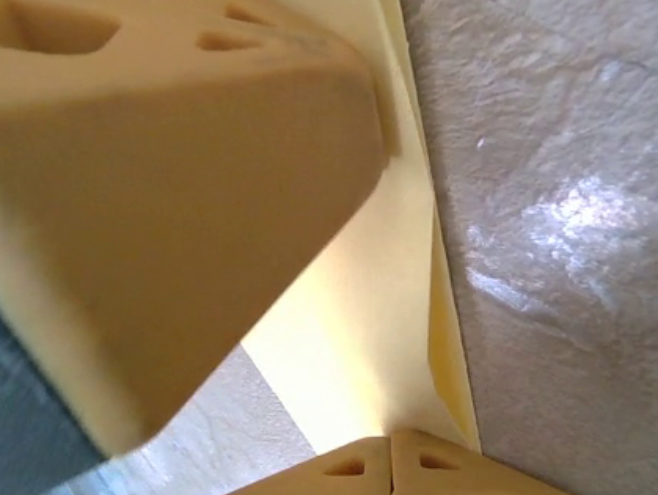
(1) distance camera the spot at pixel x=556, y=51
I need it in m. Use a full sentence.
Solution: From the lens, the spot at pixel x=556, y=51 is about 0.052 m away.
(2) Depth reading at the spot at pixel x=575, y=401 (m)? Use a full sentence.
Solution: The picture puts the spot at pixel x=575, y=401 at a depth of 0.064 m.
(3) Estimate the camera's range to the spot at pixel x=558, y=357. I need it in m. Use a full sentence.
Solution: The picture puts the spot at pixel x=558, y=357 at a depth of 0.064 m.
